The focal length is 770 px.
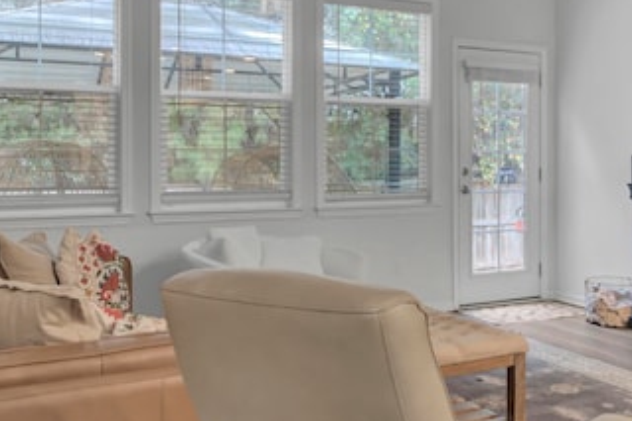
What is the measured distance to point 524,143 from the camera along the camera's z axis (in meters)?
6.19

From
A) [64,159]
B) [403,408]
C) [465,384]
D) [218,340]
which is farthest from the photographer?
[64,159]

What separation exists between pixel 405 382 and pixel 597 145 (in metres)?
5.16

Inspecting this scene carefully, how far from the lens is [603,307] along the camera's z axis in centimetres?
530

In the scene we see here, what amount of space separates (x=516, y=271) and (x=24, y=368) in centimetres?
486

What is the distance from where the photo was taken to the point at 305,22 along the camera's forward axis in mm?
5305

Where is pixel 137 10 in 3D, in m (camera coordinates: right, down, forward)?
(-1.08, -1.23, 4.88)

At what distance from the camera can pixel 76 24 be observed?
15.8 feet

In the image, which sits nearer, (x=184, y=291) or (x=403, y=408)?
(x=403, y=408)

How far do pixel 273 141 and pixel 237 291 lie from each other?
405cm

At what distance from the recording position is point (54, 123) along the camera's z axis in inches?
189

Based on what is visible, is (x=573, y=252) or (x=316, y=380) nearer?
(x=316, y=380)

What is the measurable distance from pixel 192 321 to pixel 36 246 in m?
2.40

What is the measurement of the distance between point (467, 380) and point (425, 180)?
6.90ft

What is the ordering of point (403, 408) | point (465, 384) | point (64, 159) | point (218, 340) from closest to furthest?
point (403, 408) < point (218, 340) < point (465, 384) < point (64, 159)

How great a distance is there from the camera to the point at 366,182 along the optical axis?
5603mm

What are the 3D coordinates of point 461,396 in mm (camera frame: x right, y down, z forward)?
(716, 910, 3766)

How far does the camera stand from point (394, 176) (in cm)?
572

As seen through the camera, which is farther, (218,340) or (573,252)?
(573,252)

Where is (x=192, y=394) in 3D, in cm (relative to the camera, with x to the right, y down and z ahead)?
(-23, 34, 151)

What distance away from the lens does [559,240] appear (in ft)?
20.5

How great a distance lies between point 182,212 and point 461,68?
2.40m

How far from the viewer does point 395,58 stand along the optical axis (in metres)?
5.66
